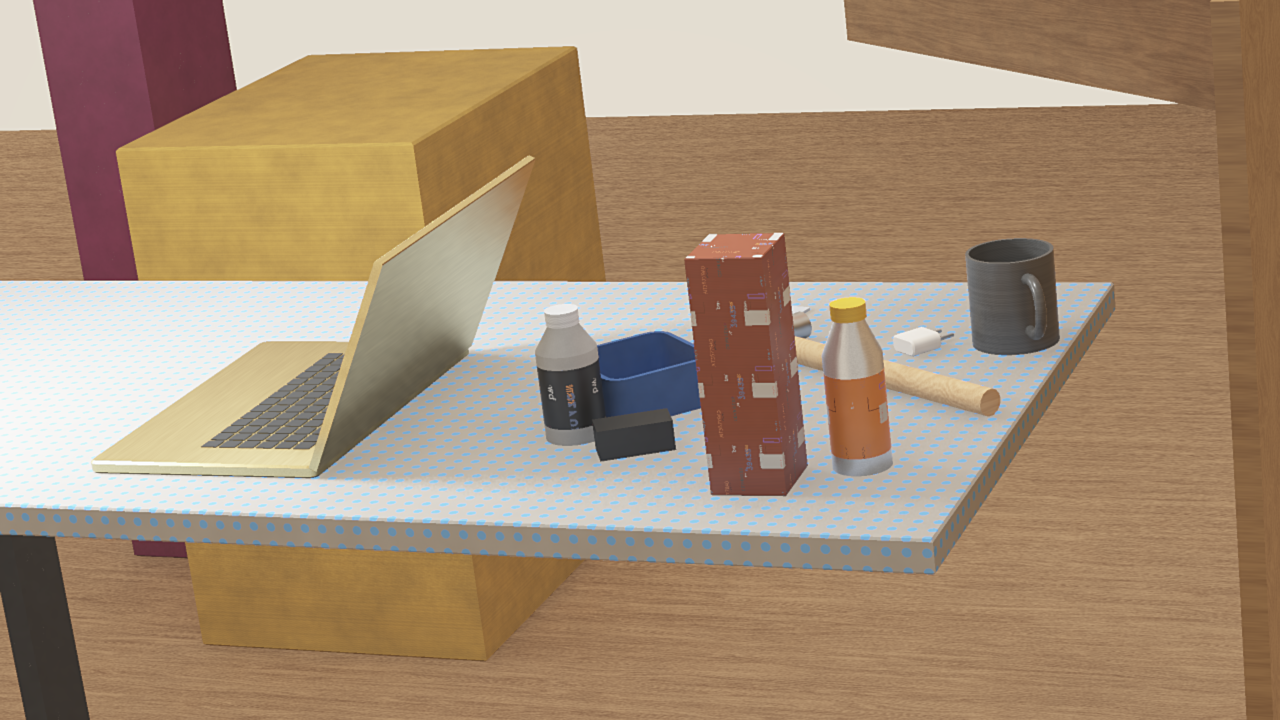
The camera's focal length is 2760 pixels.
(1) does the point at (686, 398) sit further than 500 centimetres away from the lens
A: Yes
B: No
Solution: B
(2) does the point at (335, 285) sit further than 500 centimetres away from the lens
A: No
B: Yes
Solution: A
(3) does the block at (634, 434) sit further than 100 centimetres away from the lens
A: No
B: Yes
Solution: B
